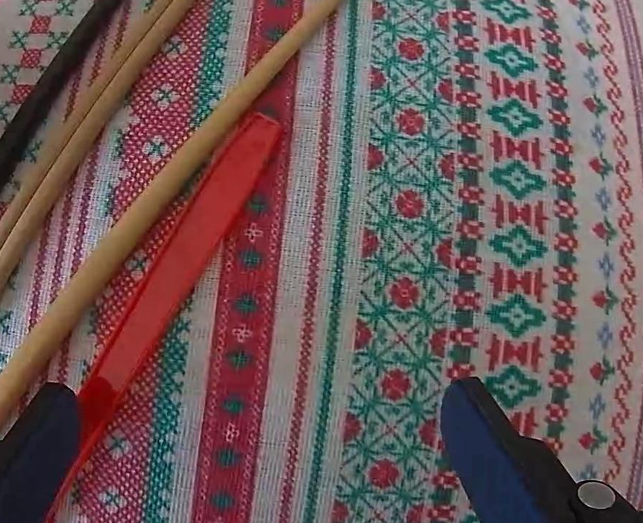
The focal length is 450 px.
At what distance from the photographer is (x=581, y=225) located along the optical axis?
0.155 m

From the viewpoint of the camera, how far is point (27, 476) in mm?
73

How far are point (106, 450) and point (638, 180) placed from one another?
193 mm

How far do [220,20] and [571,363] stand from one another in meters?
0.155

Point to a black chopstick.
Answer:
(61, 59)

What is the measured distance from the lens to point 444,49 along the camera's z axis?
0.157 metres

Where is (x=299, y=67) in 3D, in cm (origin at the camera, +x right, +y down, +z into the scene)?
(-0.6, -5.9, 15.0)

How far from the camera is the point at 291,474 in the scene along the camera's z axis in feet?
0.450

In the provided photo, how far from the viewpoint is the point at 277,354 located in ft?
0.459

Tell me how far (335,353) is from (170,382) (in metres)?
0.046

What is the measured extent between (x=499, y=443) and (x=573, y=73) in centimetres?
13.4

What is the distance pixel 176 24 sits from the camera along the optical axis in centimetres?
14.7

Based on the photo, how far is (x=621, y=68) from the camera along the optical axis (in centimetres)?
16.3

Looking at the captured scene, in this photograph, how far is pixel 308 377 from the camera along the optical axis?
5.53 inches

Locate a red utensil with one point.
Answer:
(184, 248)

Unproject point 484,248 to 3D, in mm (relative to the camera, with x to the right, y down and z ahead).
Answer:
(49, -3, 150)
